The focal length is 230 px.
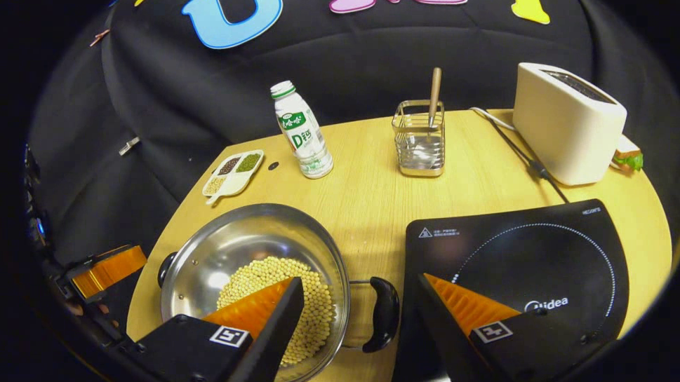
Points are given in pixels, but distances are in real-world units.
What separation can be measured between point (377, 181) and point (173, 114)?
2.480ft

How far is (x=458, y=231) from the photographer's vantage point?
0.211 meters

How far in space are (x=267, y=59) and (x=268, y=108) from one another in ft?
0.609

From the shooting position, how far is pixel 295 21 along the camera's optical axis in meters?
0.440

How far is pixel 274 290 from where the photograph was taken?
0.127m

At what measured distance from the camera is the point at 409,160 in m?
0.344

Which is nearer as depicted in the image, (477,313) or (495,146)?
(477,313)

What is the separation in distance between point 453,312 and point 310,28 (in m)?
0.704

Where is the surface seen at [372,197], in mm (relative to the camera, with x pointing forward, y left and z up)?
(358, -53, -12)

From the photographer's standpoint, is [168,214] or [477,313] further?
[168,214]

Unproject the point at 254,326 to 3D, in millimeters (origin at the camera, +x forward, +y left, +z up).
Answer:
(83, 42, -74)

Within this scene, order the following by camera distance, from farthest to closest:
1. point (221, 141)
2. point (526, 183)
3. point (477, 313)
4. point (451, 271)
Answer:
point (221, 141), point (526, 183), point (451, 271), point (477, 313)

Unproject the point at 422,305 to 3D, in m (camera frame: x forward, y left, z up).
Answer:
(0.112, -0.048, -0.079)

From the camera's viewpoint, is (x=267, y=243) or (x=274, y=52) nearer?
(x=267, y=243)

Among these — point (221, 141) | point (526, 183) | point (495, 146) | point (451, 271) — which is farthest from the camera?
point (221, 141)

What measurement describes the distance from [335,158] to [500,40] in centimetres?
64.1

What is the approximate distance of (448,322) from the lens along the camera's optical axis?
7.8 centimetres

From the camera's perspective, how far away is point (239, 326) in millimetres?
81

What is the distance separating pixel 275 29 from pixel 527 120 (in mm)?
674

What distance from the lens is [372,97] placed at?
62.1 centimetres

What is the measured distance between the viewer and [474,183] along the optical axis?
1.014 ft

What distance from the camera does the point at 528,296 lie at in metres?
0.128

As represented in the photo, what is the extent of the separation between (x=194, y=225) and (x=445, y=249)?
0.570 meters
